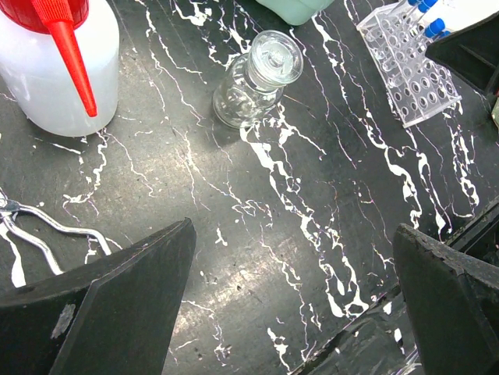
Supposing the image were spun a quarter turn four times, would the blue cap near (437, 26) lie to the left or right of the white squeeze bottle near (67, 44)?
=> right
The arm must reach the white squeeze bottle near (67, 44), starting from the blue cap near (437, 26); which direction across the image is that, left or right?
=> left
